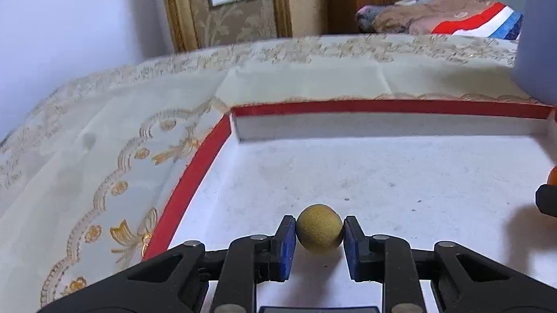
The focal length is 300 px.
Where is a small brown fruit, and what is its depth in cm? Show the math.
Location: (320, 228)
Endpoints: (319, 204), (319, 252)
Size in pixels = 252 - 204 = 48 px
Actual size ~ 2.4 cm
Depth = focal length * actual size / size in pixels = 300 * 2.4 / 48 = 15.0 cm
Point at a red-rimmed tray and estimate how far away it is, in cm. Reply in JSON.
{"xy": [387, 107], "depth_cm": 24.6}
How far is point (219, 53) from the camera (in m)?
0.497
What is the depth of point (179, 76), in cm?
42.5
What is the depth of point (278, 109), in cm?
24.9
